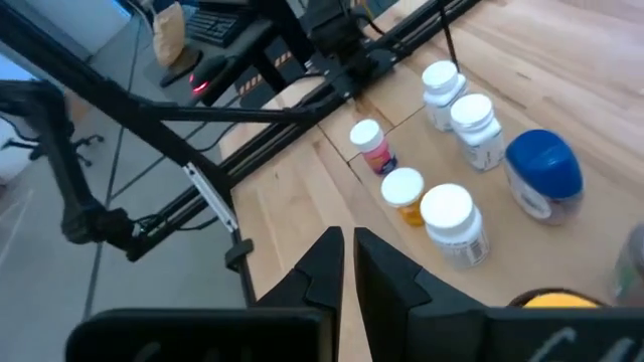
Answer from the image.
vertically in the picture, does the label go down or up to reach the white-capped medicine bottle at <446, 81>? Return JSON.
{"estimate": "up"}
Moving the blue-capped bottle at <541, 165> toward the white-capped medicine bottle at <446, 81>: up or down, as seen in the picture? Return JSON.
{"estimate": "up"}
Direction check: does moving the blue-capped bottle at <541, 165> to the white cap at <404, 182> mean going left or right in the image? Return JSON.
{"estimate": "left"}
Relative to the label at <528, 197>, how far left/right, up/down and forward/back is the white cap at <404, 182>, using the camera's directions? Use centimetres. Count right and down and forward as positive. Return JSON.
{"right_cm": -10.1, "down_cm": -1.4, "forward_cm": 5.1}
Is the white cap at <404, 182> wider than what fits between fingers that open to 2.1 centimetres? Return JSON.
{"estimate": true}
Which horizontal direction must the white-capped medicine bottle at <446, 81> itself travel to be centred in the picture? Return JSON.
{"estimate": "left"}
